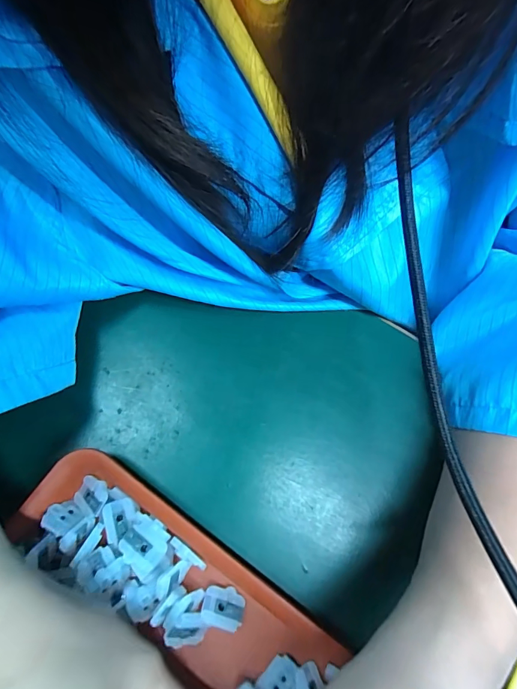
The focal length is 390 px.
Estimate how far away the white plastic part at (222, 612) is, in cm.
19.4
